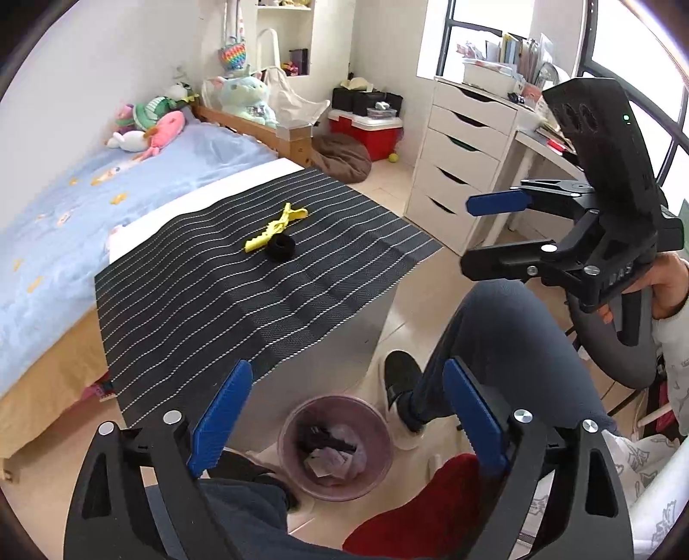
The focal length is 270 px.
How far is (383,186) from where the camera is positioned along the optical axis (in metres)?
1.407

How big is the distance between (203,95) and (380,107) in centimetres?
101.9

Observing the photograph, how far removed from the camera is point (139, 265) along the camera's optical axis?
0.284 m

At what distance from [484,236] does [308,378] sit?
98.8cm

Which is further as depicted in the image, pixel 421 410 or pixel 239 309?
pixel 421 410

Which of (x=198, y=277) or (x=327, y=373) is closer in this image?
(x=198, y=277)

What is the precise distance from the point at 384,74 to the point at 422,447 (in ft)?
6.575

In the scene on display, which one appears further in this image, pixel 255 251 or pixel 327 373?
pixel 327 373

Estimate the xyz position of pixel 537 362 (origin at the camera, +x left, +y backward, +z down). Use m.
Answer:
(-0.192, -0.211, 0.072)

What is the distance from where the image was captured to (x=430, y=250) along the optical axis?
336 mm

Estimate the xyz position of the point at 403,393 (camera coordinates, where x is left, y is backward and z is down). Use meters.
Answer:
(-0.135, -0.597, 0.246)

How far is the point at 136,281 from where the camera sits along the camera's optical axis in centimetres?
26.6

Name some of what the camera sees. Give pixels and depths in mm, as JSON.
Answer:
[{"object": "striped black mat", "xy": [215, 293], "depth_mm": 259}, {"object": "yellow hair clip", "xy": [274, 228], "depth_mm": 324}, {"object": "pink trash bin", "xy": [335, 448], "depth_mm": 540}, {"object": "red cooler", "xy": [367, 131], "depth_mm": 1378}, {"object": "brown beanbag", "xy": [345, 157], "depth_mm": 1379}]

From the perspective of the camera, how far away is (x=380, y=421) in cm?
45.5

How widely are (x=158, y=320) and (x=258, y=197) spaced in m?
0.248

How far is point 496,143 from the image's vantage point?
0.693 meters

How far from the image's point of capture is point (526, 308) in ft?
0.800

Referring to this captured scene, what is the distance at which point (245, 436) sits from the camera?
0.424 metres
